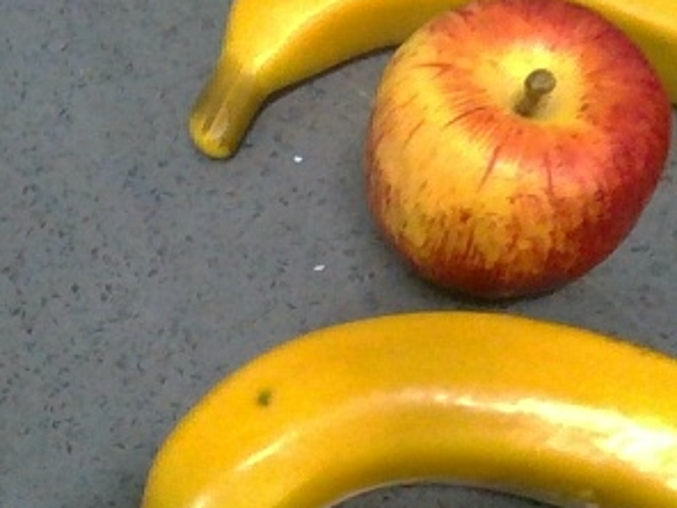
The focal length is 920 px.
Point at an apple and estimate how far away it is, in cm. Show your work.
Position in the image: (520, 115)
Opposite edges: (367, 147), (668, 147)
Span in pixels = 668 - 367 = 301 px
Physical span ≈ 6.8 cm
Depth = focal length · physical span / span in pixels = 920 · 6.8 / 301 = 20.8 cm
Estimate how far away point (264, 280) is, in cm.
25.8
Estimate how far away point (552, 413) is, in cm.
19.4
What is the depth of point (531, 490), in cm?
20.2
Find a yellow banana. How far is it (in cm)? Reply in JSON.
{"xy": [582, 422], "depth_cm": 19.2}
